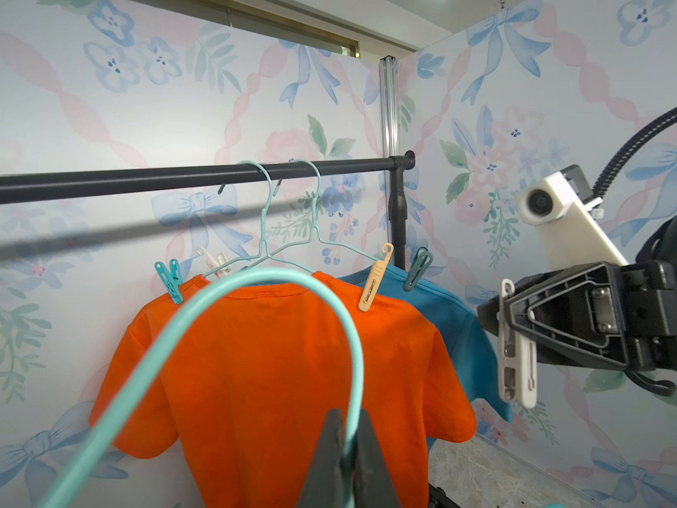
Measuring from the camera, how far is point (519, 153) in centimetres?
59.6

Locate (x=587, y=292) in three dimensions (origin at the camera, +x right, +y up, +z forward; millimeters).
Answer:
(167, -24, 184)

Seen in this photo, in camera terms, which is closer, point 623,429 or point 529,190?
point 529,190

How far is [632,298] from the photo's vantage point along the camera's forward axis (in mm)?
178

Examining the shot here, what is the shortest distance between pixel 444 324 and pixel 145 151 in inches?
20.19

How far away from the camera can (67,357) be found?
16.64 inches

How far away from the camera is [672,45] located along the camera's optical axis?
41.3cm

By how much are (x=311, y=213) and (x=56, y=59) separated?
0.45 m

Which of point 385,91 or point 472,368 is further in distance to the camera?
point 385,91

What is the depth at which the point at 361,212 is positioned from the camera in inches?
30.97

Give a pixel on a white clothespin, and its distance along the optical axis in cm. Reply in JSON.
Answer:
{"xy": [515, 352], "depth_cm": 18.7}

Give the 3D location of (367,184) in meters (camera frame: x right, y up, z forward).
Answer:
(0.082, 0.180, 0.791)

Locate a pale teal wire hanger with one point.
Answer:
(256,276)

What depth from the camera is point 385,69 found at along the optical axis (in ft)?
2.56

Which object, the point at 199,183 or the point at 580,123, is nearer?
the point at 199,183

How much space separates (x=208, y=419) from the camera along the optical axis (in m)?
0.40

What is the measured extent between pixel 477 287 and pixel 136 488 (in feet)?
2.65

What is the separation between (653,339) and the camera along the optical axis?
0.567 feet

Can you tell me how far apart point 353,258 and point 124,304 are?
502 millimetres
